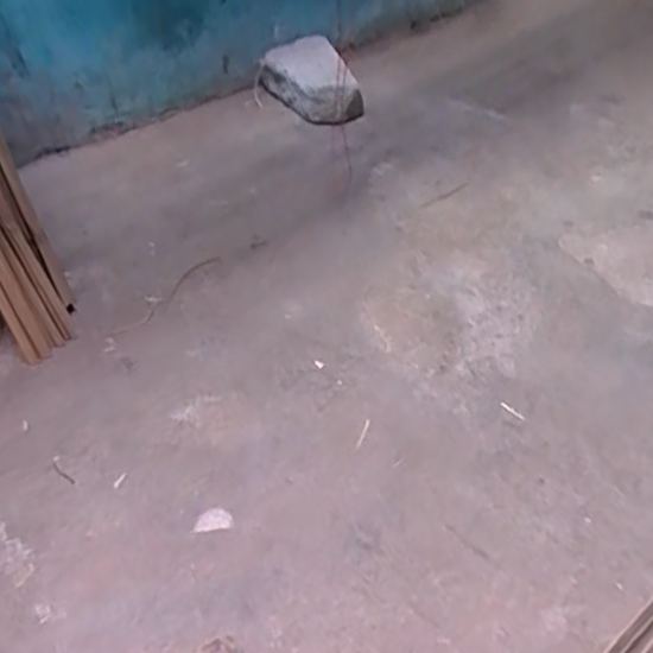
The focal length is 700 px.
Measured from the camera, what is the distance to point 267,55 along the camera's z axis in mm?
1326

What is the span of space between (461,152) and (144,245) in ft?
1.857

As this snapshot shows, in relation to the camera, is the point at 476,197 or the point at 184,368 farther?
the point at 476,197

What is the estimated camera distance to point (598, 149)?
47.91 inches

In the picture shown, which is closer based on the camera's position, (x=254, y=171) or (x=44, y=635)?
(x=44, y=635)

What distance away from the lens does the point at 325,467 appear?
0.760m

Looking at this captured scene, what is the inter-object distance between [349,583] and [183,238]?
1.915ft

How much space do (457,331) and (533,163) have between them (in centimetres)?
45.1

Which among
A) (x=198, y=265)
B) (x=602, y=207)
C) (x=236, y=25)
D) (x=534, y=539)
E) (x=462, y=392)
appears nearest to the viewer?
(x=534, y=539)

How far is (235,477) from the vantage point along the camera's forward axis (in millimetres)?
746

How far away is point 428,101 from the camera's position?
4.290ft

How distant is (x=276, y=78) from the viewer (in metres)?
1.321

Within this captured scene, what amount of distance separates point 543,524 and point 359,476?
0.193 m

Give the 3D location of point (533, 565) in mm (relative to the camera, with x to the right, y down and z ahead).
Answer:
(199, 230, 670)

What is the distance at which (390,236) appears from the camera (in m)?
1.031

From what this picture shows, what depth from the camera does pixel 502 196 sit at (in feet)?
3.661

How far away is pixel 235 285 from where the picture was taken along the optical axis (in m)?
0.958

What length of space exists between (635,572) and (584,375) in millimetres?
253

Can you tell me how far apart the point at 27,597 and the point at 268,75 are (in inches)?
39.84

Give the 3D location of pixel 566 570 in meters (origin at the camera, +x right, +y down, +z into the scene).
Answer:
(0.230, 0.234, 0.667)

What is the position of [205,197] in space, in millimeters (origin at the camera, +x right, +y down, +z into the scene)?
(-191, -204, 1105)

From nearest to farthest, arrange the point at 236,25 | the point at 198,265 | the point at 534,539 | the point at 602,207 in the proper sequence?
the point at 534,539, the point at 198,265, the point at 602,207, the point at 236,25

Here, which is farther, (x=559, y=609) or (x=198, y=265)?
(x=198, y=265)
